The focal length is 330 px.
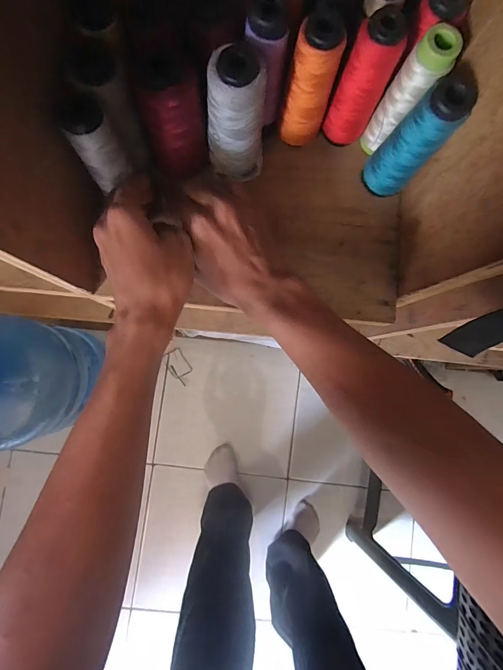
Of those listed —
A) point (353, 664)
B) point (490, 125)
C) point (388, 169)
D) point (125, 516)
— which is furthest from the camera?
point (353, 664)

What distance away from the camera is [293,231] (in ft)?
1.15

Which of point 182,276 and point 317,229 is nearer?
point 182,276

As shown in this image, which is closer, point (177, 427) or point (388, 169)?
point (388, 169)

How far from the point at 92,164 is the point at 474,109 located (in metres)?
0.30

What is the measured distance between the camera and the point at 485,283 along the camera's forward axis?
344 millimetres

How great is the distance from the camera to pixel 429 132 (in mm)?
268

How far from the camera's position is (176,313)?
0.25 m

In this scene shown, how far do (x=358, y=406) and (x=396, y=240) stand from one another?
223mm

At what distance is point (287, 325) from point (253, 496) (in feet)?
2.79

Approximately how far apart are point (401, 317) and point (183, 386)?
662 mm

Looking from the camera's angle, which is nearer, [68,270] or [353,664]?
[68,270]

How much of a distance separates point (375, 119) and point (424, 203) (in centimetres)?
10.2

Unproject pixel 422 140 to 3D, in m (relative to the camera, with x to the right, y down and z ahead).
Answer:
(0.144, -0.165, 0.276)

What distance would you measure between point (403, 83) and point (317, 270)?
0.573 ft

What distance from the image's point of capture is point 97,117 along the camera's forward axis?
0.775ft

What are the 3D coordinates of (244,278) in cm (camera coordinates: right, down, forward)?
(-0.6, -4.8, 27.7)

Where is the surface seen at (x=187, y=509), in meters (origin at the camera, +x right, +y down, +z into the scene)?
(-0.186, 0.506, 0.947)

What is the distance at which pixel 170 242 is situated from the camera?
250mm

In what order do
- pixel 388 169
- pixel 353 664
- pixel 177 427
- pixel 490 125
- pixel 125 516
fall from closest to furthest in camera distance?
pixel 125 516
pixel 490 125
pixel 388 169
pixel 353 664
pixel 177 427

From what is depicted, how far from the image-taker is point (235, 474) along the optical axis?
3.102 feet

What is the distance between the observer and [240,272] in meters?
0.28

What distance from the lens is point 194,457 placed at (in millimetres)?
960
